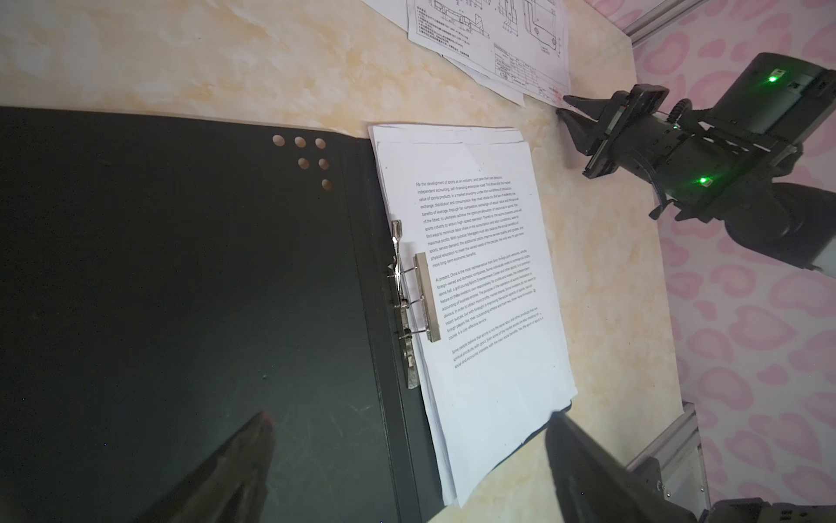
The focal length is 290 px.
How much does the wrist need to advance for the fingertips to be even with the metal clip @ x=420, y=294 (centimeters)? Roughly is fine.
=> 14 cm
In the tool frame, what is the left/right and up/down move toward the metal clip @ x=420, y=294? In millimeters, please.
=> 13 mm right, 42 mm down
